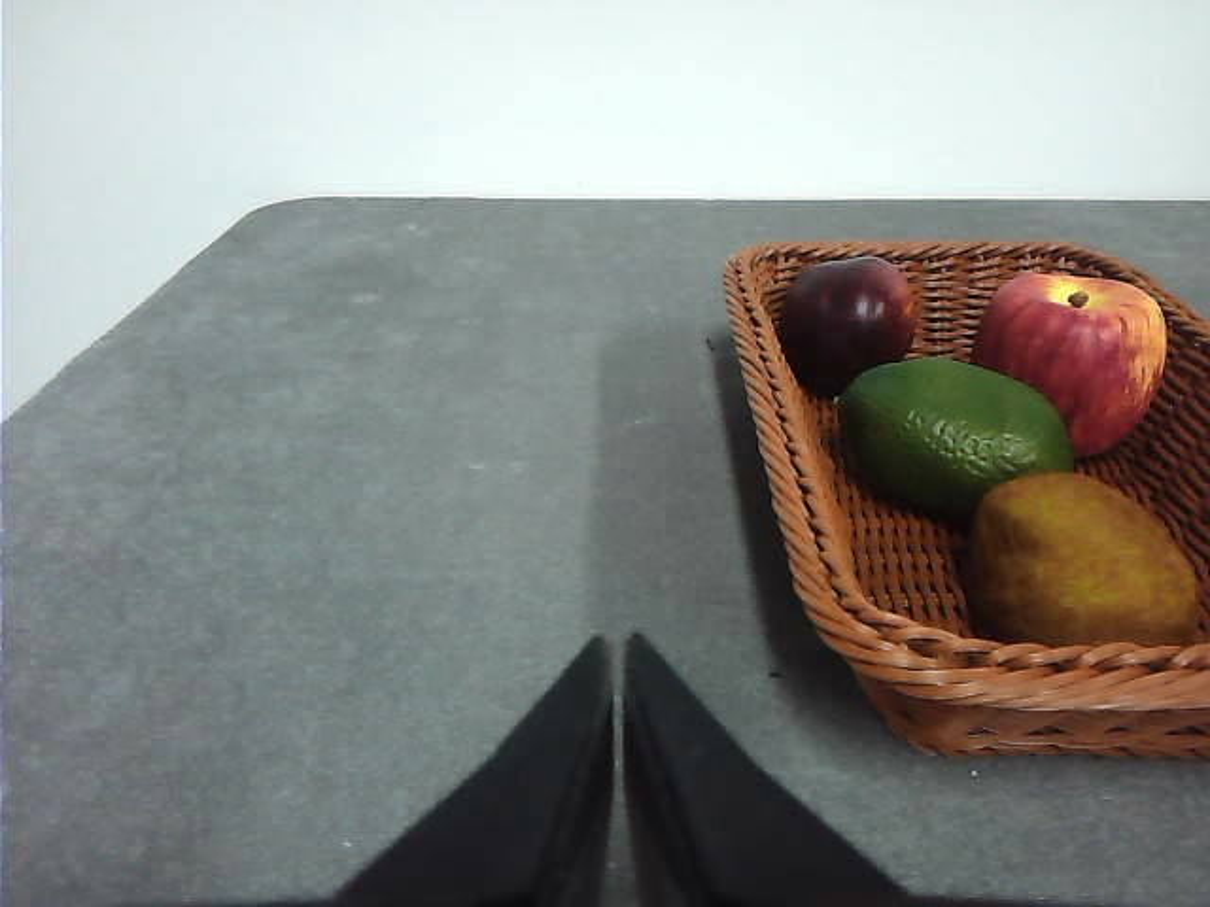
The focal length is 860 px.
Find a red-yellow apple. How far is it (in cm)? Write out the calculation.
Position in the image: (1072, 352)
Edge pixels: (1007, 281), (1148, 407)
Span in pixels = √((1148 − 1007)² + (407 − 281)²) = 189 px
Physical span ≈ 7.2 cm
Depth = focal length × physical span ÷ span in pixels = 860 × 7.2 ÷ 189 = 32.8 cm
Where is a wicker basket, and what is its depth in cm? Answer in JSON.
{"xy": [832, 547], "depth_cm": 22.9}
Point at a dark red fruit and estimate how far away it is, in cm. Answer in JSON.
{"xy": [846, 320], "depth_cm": 37.4}
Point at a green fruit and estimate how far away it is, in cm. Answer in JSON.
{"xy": [950, 433], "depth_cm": 30.0}
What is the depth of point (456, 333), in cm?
48.8
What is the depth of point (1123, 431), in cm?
34.1
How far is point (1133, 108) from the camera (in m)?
0.683
